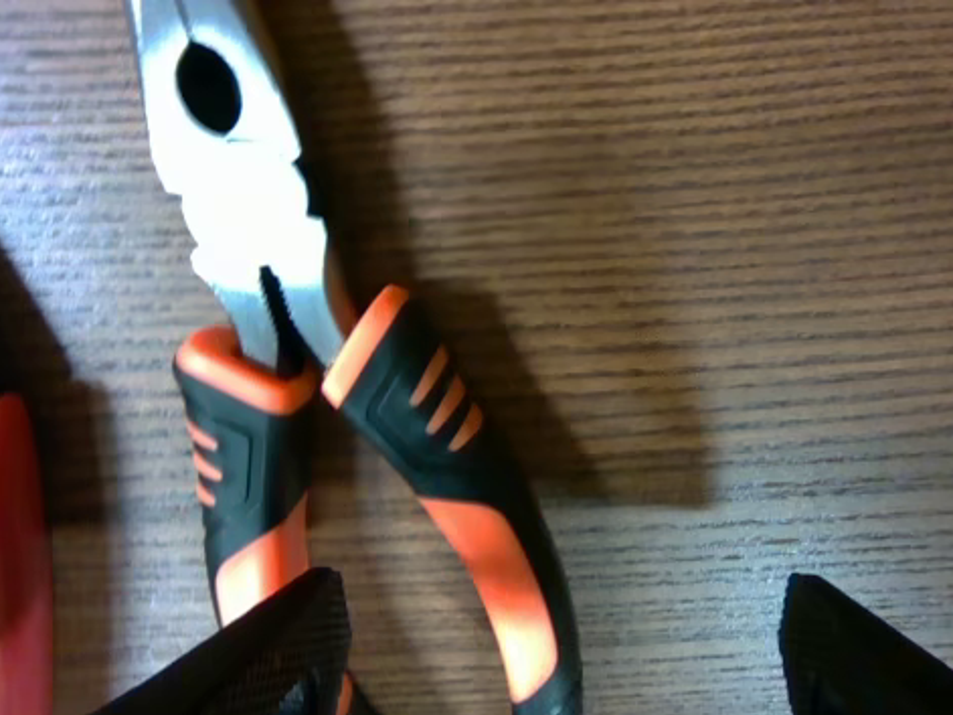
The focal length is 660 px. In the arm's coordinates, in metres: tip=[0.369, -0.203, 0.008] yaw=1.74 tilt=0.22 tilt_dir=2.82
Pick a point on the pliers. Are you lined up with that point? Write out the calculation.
Pliers: pixel (298, 347)
Spot straight below the gripper: (559, 582)
Offset right in the image: about -0.037 m
Offset up in the image: about 0.036 m
Image right, in the arm's axes = (cos(yaw), sin(yaw)) = (cos(1.74), sin(1.74)) = (-0.168, 0.986)
Image up, in the arm's axes = (-sin(yaw), cos(yaw)) = (-0.986, -0.168)
Move = offset right * image right + offset up * image up = -0.037 * (-0.168, 0.986) + 0.036 * (-0.986, -0.168) = (-0.029, -0.043) m
Target = tip + move = (0.369, -0.203) + (-0.029, -0.043) = (0.340, -0.246) m
Distance to move = sqrt((-0.029)^2 + (-0.043)^2) = 0.052 m
Lined up (within 0.02 m)? 0.052 >= 0.02, so no
